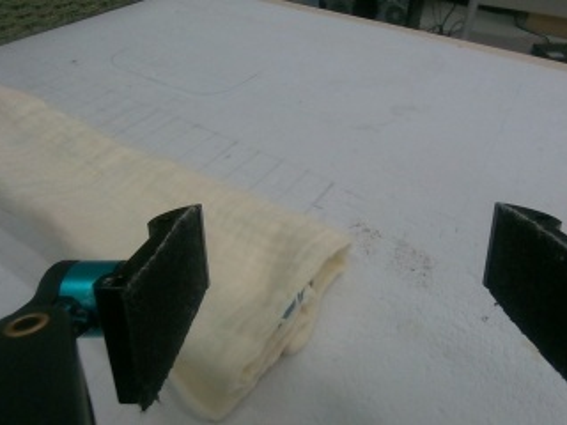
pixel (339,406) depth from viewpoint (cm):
14.5
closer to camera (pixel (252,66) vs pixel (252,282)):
pixel (252,282)
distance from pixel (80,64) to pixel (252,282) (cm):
31.6
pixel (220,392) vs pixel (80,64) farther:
pixel (80,64)
